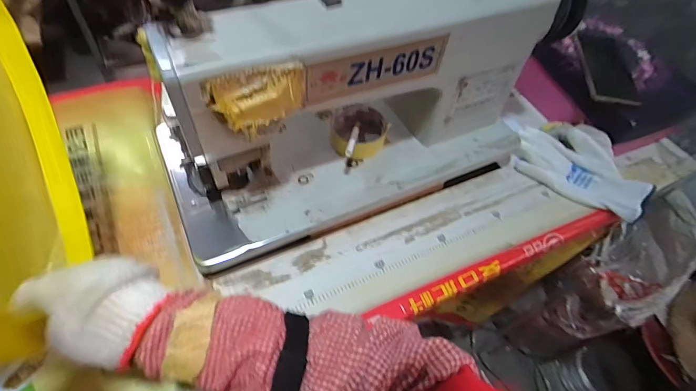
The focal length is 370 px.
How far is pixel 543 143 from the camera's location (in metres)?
0.590

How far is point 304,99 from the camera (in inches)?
14.90

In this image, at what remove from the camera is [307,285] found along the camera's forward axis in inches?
18.50

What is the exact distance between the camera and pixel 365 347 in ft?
0.896

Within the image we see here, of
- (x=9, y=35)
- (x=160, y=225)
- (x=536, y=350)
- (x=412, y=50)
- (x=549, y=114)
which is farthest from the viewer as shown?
(x=536, y=350)

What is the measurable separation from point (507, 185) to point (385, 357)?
42.3 centimetres

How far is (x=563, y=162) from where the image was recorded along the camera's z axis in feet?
1.968

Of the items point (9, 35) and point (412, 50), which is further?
point (412, 50)

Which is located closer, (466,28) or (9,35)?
(9,35)

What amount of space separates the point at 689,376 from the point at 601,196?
20.08 inches

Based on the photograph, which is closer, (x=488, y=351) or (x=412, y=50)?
(x=412, y=50)

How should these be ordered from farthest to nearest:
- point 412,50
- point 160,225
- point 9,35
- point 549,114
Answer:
point 549,114 → point 160,225 → point 412,50 → point 9,35

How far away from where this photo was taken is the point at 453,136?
547 millimetres

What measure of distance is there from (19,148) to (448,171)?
505 mm

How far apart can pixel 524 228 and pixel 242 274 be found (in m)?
0.421

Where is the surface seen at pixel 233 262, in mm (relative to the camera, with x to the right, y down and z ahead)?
(-136, 79, 441)

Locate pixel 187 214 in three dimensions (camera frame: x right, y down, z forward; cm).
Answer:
(-19.5, 2.3, 45.6)

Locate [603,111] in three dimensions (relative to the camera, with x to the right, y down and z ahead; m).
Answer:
(0.437, -0.144, 0.638)

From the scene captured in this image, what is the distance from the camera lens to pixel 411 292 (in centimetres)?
47.5

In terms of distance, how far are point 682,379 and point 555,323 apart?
0.819 feet

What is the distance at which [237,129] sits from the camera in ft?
1.143

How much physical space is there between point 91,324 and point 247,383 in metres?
0.123

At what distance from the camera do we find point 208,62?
31.3cm
